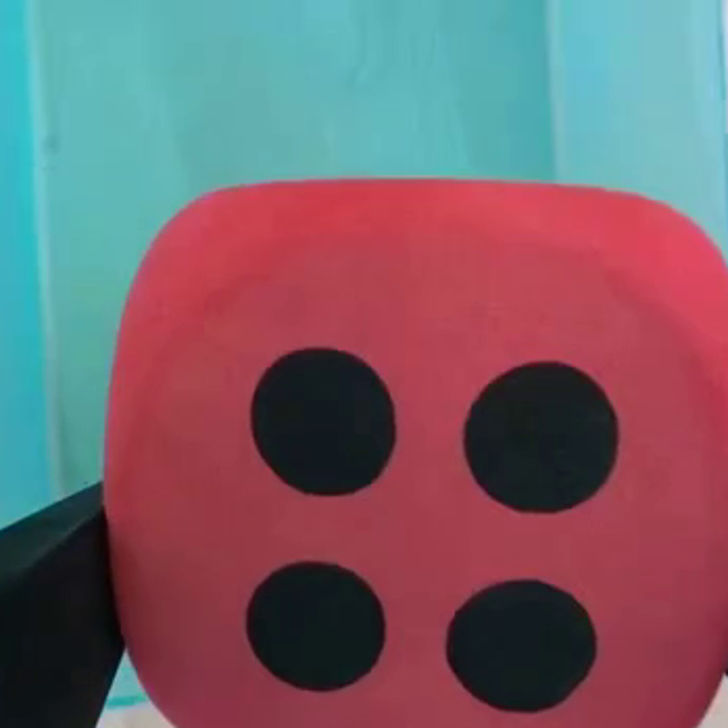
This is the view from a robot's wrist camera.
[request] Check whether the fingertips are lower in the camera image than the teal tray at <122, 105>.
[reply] yes
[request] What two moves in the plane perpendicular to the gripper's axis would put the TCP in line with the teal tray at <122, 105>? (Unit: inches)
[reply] 3.0 in left; 2.4 in up
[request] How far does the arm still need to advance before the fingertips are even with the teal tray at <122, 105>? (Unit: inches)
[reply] 4.8 in
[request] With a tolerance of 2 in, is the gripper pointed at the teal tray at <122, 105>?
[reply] no
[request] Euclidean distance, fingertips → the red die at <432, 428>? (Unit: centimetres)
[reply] 4.0 cm
